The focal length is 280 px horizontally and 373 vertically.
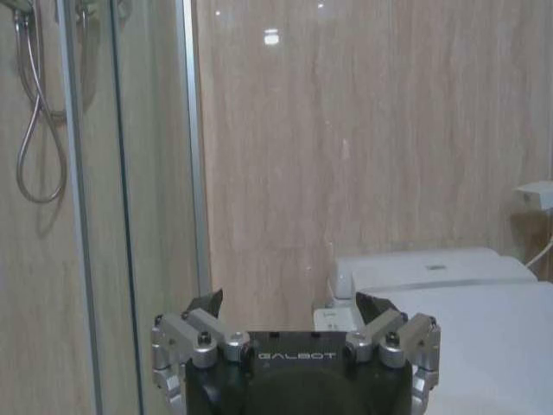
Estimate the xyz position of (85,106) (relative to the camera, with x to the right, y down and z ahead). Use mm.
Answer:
(-281, -113, 407)

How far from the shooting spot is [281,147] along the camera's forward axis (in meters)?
0.84

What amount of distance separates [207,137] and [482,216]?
851mm

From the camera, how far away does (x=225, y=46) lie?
2.751ft

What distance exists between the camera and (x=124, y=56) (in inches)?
19.08

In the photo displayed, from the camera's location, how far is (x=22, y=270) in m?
0.89

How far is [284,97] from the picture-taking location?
2.746ft

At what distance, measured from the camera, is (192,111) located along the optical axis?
79.1cm

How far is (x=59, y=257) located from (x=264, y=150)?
69.6 cm

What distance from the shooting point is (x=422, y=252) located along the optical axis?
28.14 inches

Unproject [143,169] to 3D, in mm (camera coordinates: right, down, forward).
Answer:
(-254, -58, 527)

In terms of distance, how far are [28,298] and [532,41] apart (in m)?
1.66

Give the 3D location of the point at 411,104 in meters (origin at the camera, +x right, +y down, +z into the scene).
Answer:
(0.403, -0.239, 0.836)

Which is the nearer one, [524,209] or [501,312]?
[501,312]

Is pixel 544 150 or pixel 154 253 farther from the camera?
pixel 544 150

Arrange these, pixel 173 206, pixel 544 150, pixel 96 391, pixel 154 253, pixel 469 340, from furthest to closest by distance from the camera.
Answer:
1. pixel 544 150
2. pixel 173 206
3. pixel 154 253
4. pixel 469 340
5. pixel 96 391

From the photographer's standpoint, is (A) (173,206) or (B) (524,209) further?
(B) (524,209)

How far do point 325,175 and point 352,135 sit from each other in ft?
0.40

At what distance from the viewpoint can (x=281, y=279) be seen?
0.83 m

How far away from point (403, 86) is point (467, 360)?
59.8 cm

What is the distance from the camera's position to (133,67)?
0.52m

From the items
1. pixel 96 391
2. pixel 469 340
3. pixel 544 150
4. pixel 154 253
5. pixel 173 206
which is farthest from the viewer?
pixel 544 150

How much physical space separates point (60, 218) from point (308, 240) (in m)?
0.77
